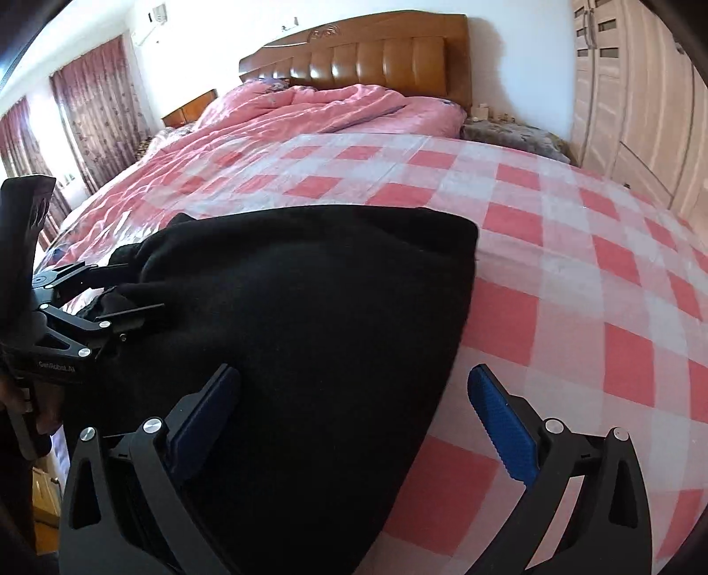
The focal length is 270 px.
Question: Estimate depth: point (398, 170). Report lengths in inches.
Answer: I'd estimate 11.9 in.

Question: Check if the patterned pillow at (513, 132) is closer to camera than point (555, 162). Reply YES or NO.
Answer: NO.

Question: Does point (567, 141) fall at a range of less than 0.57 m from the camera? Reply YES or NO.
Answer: NO.

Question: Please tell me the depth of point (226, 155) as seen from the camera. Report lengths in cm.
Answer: 51.7 cm or so.

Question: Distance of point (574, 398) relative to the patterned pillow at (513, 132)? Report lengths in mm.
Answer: Looks like 1399 mm.

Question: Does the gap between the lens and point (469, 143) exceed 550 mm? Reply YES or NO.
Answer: NO.

